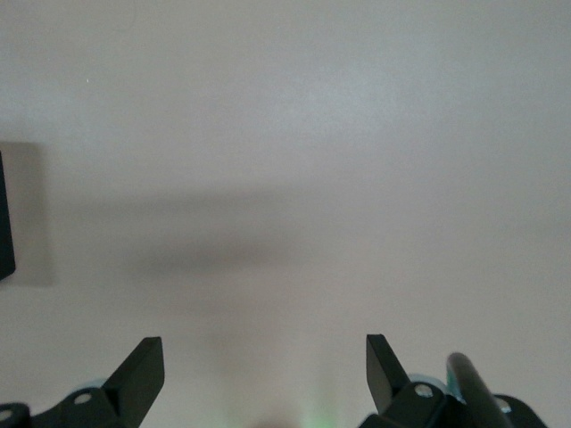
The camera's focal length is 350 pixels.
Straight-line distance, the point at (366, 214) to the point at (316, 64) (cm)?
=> 25
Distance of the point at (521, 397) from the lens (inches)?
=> 26
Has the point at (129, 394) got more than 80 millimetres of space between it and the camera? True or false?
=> True.
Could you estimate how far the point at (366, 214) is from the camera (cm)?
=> 58
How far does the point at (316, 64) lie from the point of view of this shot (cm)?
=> 53
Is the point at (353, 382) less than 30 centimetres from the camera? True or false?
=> False.
